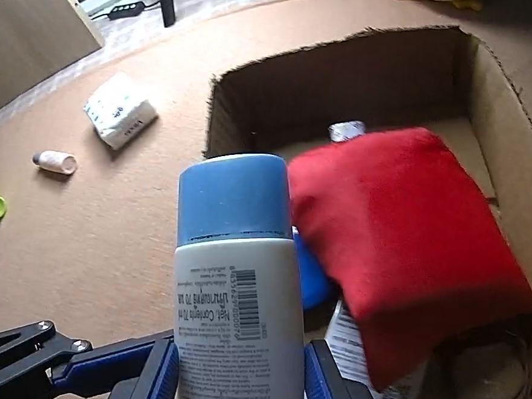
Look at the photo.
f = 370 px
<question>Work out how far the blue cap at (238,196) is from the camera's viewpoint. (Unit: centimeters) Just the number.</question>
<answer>11.6</answer>
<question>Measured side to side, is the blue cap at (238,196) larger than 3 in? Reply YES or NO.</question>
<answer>NO</answer>
